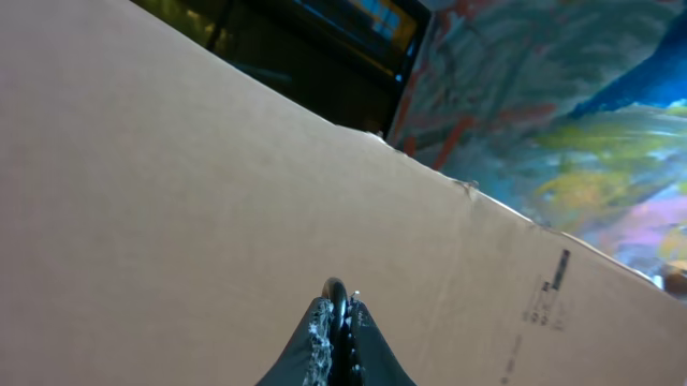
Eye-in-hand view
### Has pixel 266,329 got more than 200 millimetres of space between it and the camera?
yep

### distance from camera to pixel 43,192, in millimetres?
Depth: 249 millimetres.

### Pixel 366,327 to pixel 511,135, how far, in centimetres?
I'd say 164 centimetres.

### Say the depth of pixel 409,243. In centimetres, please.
Depth: 40 centimetres.

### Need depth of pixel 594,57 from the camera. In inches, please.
Looks like 51 inches.

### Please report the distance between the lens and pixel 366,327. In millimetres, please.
It's 74 millimetres away.

